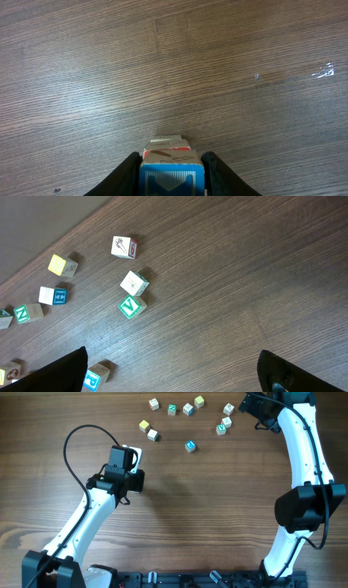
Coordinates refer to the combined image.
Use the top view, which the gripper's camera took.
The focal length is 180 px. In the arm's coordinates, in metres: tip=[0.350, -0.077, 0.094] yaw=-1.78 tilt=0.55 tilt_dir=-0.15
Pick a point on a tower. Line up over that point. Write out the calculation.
Tower: at (171, 163)
Spot straight below the gripper: (172, 161)
Offset right in the image: about 0.000 m
Offset up in the image: about 0.004 m
Image right, in the arm's axes = (cos(yaw), sin(yaw)) = (cos(-1.78), sin(-1.78)) = (-0.208, -0.978)
Image up, in the arm's axes = (-sin(yaw), cos(yaw)) = (0.978, -0.208)
Move = offset right * image right + offset up * image up = 0.000 * (-0.208, -0.978) + 0.004 * (0.978, -0.208) = (0.004, -0.001) m
New position = tip + move = (0.350, -0.077) + (0.004, -0.001) = (0.354, -0.078) m
Distance to move = sqrt(0.004^2 + (-0.001)^2) = 0.004 m
Lined up before the move (within 0.02 m)? 0.004 < 0.02, so yes
